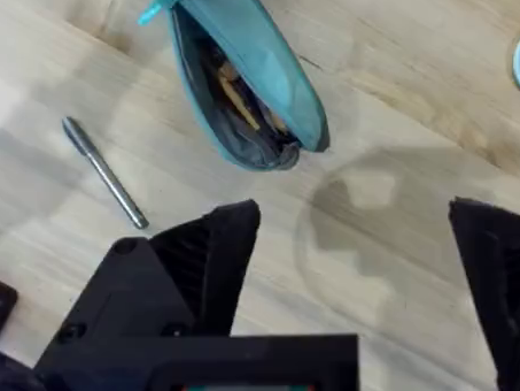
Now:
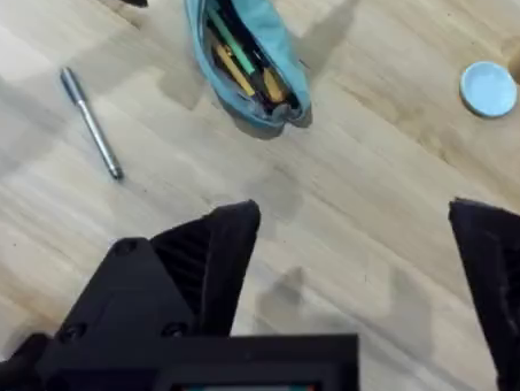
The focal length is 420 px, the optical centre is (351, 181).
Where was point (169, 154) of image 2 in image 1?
[187, 195]
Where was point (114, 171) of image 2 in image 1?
[138, 222]
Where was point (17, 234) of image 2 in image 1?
[71, 288]
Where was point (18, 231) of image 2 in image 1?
[72, 286]
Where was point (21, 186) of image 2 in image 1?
[62, 244]
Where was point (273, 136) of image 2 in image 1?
[291, 160]
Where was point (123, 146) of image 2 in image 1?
[142, 192]
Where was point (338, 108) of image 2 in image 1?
[360, 116]
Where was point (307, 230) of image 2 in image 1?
[338, 260]
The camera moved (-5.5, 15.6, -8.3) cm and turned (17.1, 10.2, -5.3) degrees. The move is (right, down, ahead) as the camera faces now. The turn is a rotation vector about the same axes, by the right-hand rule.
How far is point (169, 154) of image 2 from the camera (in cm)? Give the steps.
In image 1: (187, 195)
Lens distortion: small
Without the rotation = (187, 195) rotated by (-17.1, -10.2, 5.3) degrees = (74, 312)
Parallax in y = 312 - 154 = 158 px
Pixels from centre = 312 - 181 = 131 px
Depth = (focal length * move down - pixels from centre * move ahead) / parallax = (420 * 15.6 - 131 * (-8.3)) / 158 = (6552 - (-1087.3)) / 158 = 7639.3 / 158 = 48.4 cm
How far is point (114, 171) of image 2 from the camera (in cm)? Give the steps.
In image 1: (138, 222)
Lens distortion: small
Without the rotation = (138, 222) rotated by (-17.1, -10.2, 5.3) degrees = (1, 342)
Parallax in y = 342 - 171 = 171 px
Pixels from centre = 342 - 181 = 161 px
Depth = (focal length * move down - pixels from centre * move ahead) / parallax = (420 * 15.6 - 161 * (-8.3)) / 171 = (6552 - (-1336.3)) / 171 = 7888.3 / 171 = 46.1 cm
